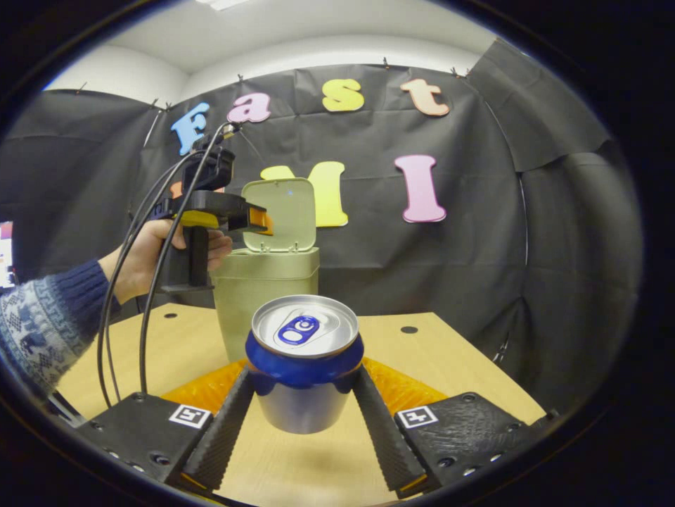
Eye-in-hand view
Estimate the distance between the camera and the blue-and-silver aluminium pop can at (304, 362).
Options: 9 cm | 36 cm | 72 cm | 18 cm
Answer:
9 cm
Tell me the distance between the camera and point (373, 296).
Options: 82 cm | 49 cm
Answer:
82 cm
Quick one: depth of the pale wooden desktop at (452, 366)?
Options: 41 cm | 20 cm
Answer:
41 cm
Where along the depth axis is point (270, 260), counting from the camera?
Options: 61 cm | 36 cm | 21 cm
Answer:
36 cm
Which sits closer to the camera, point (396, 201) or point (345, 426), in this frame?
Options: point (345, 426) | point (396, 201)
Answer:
point (345, 426)
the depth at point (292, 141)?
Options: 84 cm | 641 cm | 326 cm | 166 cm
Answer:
84 cm
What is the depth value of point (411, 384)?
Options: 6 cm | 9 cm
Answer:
9 cm
